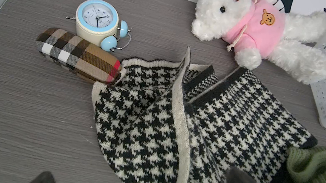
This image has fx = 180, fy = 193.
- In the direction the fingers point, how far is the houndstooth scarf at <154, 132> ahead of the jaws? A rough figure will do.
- about 6 in
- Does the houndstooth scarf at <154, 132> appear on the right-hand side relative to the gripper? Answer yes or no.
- yes
